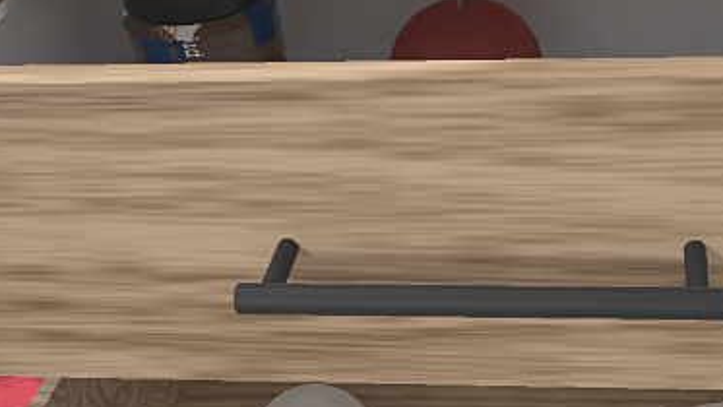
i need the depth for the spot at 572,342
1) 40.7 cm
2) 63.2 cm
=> 1
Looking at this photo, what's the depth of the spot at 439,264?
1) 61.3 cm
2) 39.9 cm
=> 2
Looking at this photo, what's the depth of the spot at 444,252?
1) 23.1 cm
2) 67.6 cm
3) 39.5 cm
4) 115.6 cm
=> 3
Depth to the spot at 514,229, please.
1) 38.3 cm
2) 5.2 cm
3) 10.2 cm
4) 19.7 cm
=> 1
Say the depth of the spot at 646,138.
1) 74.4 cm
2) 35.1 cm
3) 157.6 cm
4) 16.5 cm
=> 2
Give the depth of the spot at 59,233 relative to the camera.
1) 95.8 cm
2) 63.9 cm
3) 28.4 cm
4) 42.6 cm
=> 4
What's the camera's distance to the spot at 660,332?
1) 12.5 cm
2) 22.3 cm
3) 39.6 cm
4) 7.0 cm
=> 3
